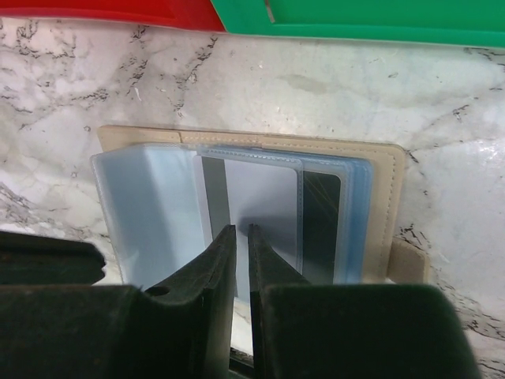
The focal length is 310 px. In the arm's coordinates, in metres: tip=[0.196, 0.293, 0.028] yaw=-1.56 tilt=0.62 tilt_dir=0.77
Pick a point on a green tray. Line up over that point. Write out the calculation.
Green tray: pixel (467, 23)
Going straight down, the gripper lands at: (255, 218)
Gap right in the image ≈ 0.071 m
Gap up in the image ≈ 0.085 m
Image right, in the arm's axes = (cos(yaw), sin(yaw)) = (cos(-1.56), sin(-1.56)) = (0.011, -1.000)
Image up, in the arm's axes = (-sin(yaw), cos(yaw)) = (1.000, 0.011)
Move = gap right * image right + gap up * image up = 0.071 * (0.011, -1.000) + 0.085 * (1.000, 0.011) = (0.086, -0.070) m
New position = tip + move = (0.196, 0.293) + (0.086, -0.070) = (0.282, 0.223) m
Distance to move = sqrt(0.086^2 + (-0.070)^2) = 0.111 m
Lined up before moving (within 0.02 m)? 0.111 >= 0.02, so no
